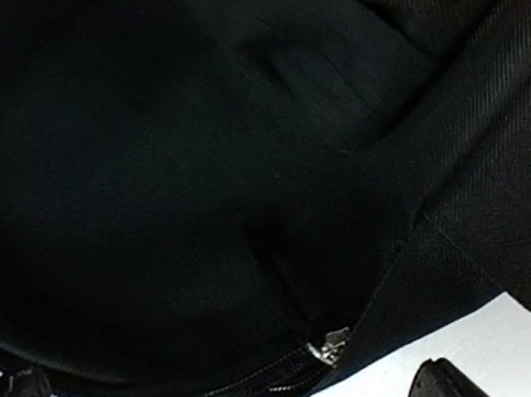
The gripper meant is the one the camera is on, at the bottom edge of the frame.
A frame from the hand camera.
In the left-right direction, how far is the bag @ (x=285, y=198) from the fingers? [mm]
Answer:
Right: 14 mm
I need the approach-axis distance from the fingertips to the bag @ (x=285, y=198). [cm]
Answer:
7.6 cm
